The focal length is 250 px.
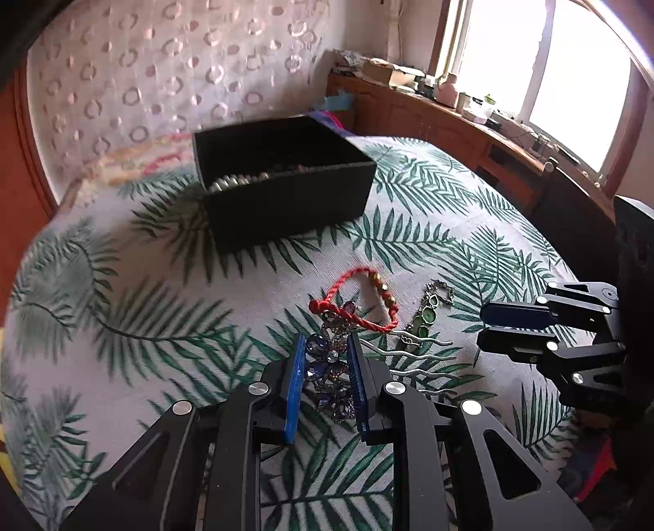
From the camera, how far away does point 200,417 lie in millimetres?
65

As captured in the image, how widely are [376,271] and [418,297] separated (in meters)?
0.036

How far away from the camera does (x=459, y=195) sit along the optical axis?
28.0 centimetres

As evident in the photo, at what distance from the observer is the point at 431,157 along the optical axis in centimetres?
34.8

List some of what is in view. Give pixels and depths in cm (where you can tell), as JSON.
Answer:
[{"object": "green-stone chain bracelet", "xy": [427, 317]}, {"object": "wooden sideboard", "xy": [450, 119], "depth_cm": 103.2}, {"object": "purple-blue jewelled hair comb", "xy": [329, 376], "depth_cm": 11.9}, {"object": "black box", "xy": [286, 192], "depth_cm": 15.5}, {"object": "red cord bracelet", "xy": [360, 302]}]

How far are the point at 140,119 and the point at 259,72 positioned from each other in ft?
3.121

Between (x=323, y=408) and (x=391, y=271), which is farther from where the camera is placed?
(x=391, y=271)

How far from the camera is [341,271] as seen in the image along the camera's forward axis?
0.579ft

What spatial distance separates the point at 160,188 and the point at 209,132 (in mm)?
85

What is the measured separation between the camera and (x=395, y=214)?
0.228 meters

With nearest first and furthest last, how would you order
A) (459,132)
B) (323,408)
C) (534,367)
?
(323,408) → (534,367) → (459,132)

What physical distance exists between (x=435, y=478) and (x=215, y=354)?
124 mm

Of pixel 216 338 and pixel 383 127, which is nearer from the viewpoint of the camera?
pixel 216 338

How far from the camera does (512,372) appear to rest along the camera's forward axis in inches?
5.44

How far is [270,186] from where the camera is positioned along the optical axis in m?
0.145

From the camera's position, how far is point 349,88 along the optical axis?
153.5 centimetres

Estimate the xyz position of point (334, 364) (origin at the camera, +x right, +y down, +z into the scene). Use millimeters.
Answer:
(4, 43, 122)

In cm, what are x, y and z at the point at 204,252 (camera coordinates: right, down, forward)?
(-9.1, -1.9, 17.2)
